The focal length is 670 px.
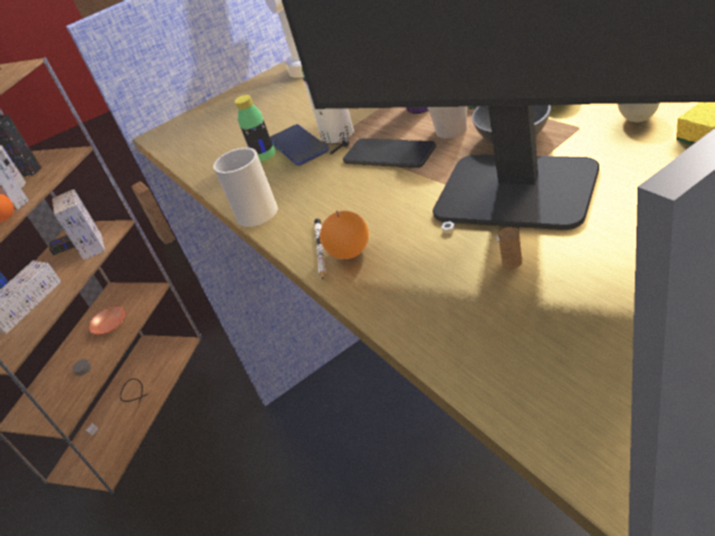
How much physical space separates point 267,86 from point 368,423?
976mm

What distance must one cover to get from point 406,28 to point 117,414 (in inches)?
68.53

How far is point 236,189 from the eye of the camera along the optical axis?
41.81 inches

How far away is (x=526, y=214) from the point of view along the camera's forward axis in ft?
3.093

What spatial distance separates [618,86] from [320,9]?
16.02 inches

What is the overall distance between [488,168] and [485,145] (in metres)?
0.085

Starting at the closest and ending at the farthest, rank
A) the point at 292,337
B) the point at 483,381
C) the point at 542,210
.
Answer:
the point at 483,381 → the point at 542,210 → the point at 292,337

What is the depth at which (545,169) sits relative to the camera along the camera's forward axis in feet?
3.329

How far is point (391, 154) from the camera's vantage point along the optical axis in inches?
45.60

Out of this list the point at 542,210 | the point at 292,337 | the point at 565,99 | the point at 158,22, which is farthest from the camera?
the point at 292,337

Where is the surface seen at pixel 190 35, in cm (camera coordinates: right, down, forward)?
(-36.4, -50.8, 147.2)

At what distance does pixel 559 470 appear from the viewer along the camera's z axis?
65.2cm

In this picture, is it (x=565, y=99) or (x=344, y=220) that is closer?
(x=565, y=99)

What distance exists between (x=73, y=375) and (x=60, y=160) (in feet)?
2.056

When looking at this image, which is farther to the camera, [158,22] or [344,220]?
[158,22]

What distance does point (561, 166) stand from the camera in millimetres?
1009

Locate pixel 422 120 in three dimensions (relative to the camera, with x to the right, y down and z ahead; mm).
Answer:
(120, -272, 1241)

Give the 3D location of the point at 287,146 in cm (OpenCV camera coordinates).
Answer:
(-13.2, -22.9, 127.2)

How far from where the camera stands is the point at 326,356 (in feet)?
7.031

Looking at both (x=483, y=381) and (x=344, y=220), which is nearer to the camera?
(x=483, y=381)

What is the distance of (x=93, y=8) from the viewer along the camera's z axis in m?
2.165

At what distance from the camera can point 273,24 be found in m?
1.571

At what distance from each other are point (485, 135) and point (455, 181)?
0.100 m
